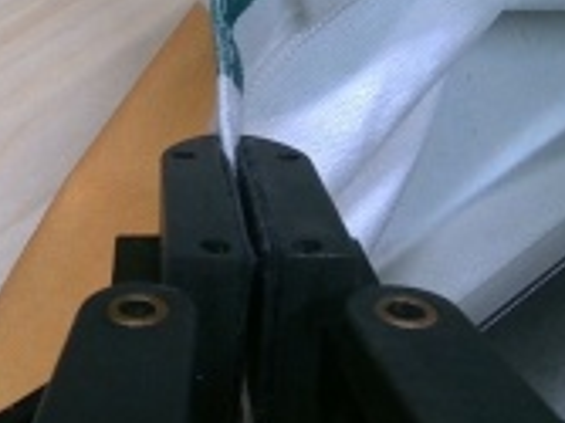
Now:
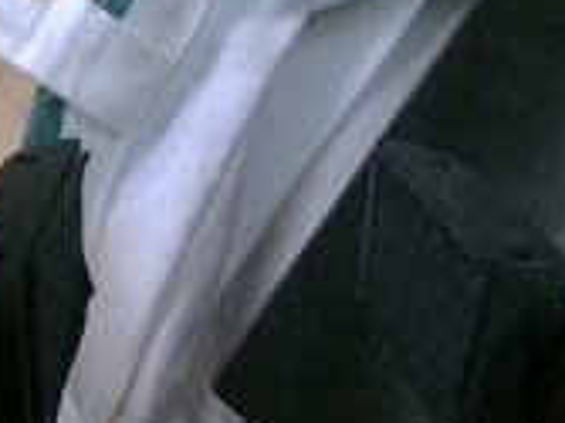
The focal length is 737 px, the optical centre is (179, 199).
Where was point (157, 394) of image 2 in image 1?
hidden
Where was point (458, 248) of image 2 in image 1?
on the gripper
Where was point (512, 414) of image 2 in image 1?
on the gripper
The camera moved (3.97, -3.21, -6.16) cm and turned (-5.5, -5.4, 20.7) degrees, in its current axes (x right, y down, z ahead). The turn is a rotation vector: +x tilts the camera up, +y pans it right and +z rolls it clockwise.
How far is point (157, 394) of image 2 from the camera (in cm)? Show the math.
Match in image 1: hidden, so can't triangulate
Depth by eye: about 19.6 cm
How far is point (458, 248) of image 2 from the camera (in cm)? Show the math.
Match in image 1: it moves with the camera, so can't triangulate
Depth by eye: about 8.2 cm
